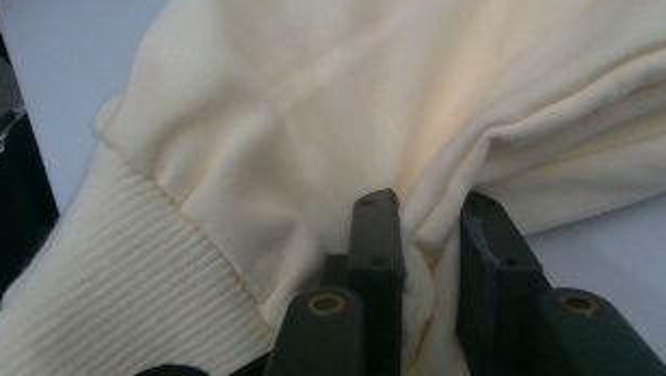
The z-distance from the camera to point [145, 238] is 0.124 meters.
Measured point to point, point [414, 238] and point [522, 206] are 0.030 meters apart.
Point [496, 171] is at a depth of 0.100 meters.
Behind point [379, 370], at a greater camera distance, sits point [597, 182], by 0.027 meters.
